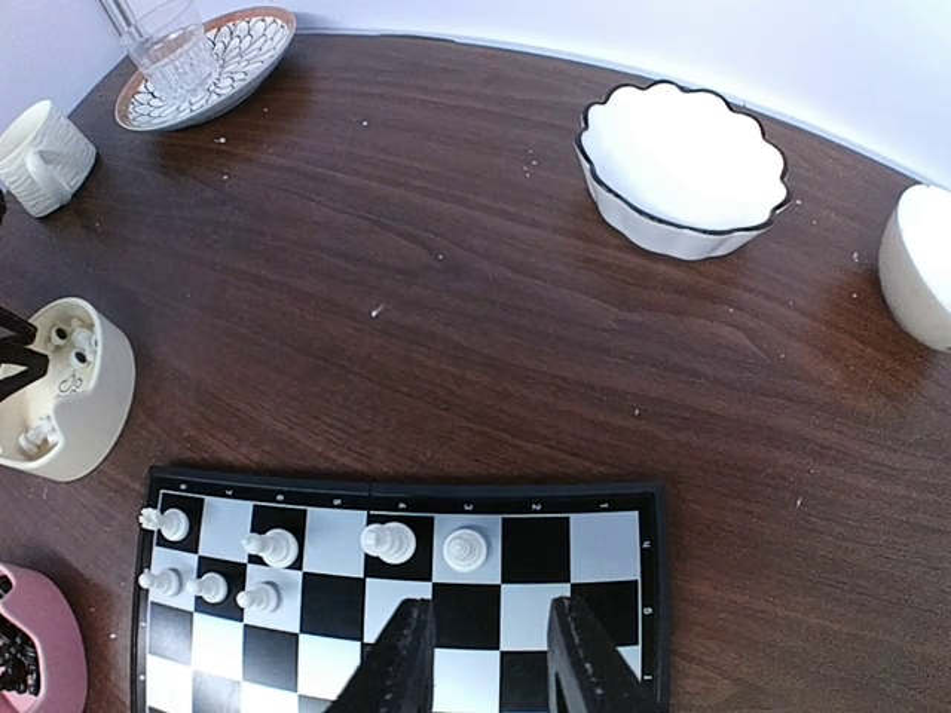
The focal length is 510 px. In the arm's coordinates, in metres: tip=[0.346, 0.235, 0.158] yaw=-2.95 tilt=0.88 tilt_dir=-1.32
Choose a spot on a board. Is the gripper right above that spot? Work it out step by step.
Board: pixel (589, 542)
Going straight down, the gripper lands at: (513, 602)
Offset right in the picture: about 0.036 m
Offset up in the picture: about 0.026 m
Picture right, in the arm's axes = (cos(yaw), sin(yaw)) = (cos(-2.95), sin(-2.95)) = (-0.982, -0.190)
Picture up, in the arm's axes = (-sin(yaw), cos(yaw)) = (0.190, -0.982)
Move = offset right * picture right + offset up * picture up = 0.036 * (-0.982, -0.190) + 0.026 * (0.190, -0.982) = (-0.030, -0.032) m
Target = tip + move = (0.346, 0.235) + (-0.030, -0.032) = (0.316, 0.203) m
Distance to move = sqrt((-0.030)^2 + (-0.032)^2) = 0.044 m
Lined up (within 0.02 m)? 0.044 >= 0.02, so no
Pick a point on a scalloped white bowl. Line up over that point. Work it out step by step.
Scalloped white bowl: pixel (685, 174)
Going straight down, the gripper lands at: (513, 602)
Offset right in the picture: about 0.130 m
Offset up in the picture: about 0.255 m
Picture right, in the arm's axes = (cos(yaw), sin(yaw)) = (cos(-2.95), sin(-2.95)) = (-0.982, -0.190)
Picture up, in the arm's axes = (-sin(yaw), cos(yaw)) = (0.190, -0.982)
Move = offset right * picture right + offset up * picture up = 0.130 * (-0.982, -0.190) + 0.255 * (0.190, -0.982) = (-0.079, -0.275) m
Target = tip + move = (0.346, 0.235) + (-0.079, -0.275) = (0.267, -0.040) m
Distance to move = sqrt((-0.079)^2 + (-0.275)^2) = 0.286 m
Lined up to begin with (within 0.02 m)? 0.286 >= 0.02, so no
